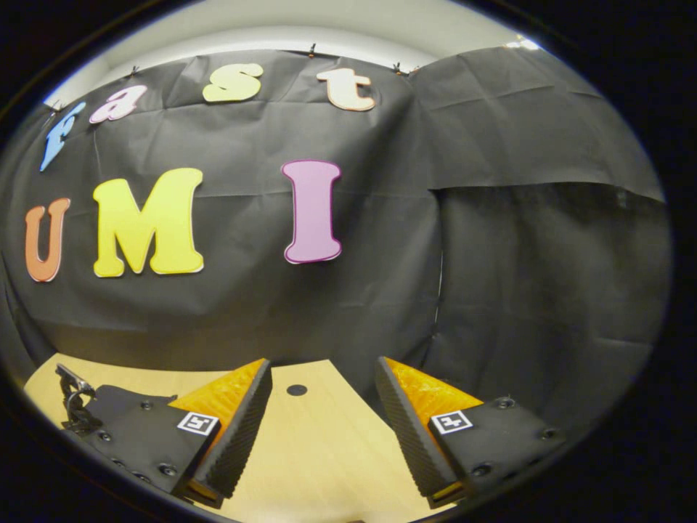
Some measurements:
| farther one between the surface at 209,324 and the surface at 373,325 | surface at 373,325 |
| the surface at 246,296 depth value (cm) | 54.9 |
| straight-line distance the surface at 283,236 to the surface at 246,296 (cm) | 20.1 |
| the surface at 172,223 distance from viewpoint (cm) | 44.9 |
